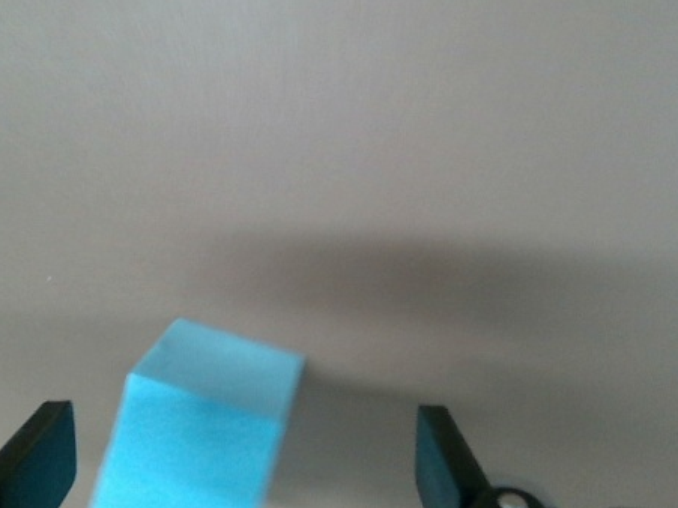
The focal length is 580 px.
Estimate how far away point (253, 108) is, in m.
0.26
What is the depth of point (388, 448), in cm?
27.0
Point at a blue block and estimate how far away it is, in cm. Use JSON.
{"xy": [203, 415], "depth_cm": 21.1}
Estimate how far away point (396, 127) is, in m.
0.25
